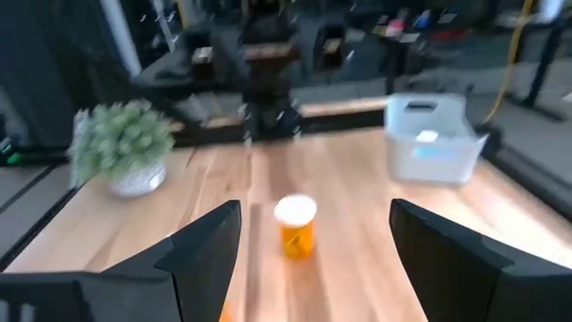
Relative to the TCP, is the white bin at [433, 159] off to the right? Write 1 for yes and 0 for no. 1
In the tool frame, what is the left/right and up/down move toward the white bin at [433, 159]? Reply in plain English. You'd move 200 mm right and 95 mm down.
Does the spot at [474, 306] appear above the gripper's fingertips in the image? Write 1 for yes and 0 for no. 0.
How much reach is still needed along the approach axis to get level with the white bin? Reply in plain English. The white bin is 315 mm ahead.
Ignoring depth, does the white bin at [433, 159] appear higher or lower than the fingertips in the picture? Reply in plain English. In the picture, the white bin at [433, 159] appears higher than the fingertips.
